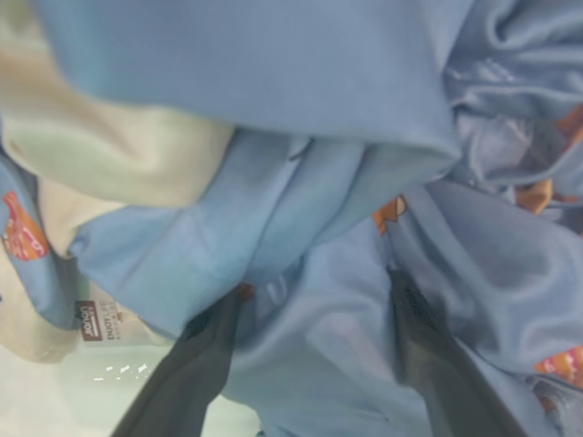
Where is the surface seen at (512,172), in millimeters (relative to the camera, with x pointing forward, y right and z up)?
(71, 43, 9)

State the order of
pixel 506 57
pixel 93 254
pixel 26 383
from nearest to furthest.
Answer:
pixel 506 57, pixel 93 254, pixel 26 383

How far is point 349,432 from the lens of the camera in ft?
0.350

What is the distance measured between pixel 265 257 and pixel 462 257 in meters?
0.046

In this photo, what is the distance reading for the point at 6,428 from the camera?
12.9 cm

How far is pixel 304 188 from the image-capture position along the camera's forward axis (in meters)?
0.071

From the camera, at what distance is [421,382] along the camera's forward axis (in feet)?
0.249

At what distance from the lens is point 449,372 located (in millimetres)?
68

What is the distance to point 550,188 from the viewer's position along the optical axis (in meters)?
0.082

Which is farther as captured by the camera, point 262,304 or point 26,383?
point 26,383

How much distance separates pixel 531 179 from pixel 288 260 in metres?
0.052

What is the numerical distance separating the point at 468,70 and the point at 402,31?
0.059ft

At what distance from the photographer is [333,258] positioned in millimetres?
84

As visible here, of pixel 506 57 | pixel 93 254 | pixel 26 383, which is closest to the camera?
pixel 506 57

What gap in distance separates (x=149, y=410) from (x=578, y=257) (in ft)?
0.299

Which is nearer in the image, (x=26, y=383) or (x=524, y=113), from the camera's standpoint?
(x=524, y=113)

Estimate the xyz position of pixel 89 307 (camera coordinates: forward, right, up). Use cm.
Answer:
(11.8, -6.4, -2.9)

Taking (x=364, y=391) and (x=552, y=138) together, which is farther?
(x=364, y=391)

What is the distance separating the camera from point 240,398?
0.100m

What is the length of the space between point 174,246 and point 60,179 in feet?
0.079

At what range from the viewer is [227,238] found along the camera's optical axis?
0.076m

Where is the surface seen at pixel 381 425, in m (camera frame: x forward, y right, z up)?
(0.107, 0.028, -0.063)

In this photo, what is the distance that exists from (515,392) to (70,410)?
5.57 inches
